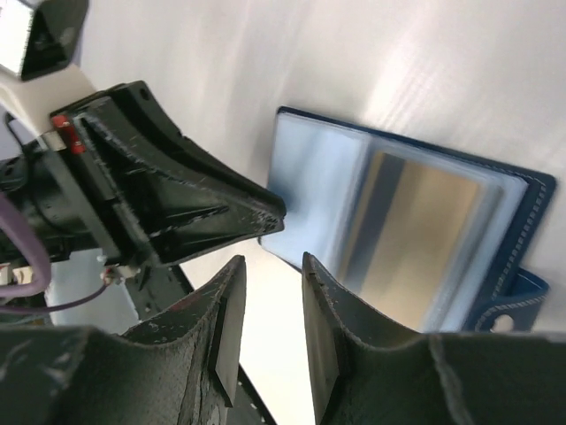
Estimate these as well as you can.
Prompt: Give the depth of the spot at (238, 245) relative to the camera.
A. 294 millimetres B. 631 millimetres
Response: A

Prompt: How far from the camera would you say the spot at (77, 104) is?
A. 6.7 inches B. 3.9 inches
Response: A

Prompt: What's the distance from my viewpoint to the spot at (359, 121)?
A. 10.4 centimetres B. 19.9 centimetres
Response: B

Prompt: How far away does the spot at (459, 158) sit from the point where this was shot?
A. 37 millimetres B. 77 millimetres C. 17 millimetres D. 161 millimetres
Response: D

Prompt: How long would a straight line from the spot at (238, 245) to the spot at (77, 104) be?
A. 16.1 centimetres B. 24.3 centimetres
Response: A

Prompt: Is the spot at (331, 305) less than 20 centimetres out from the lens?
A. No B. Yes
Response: B

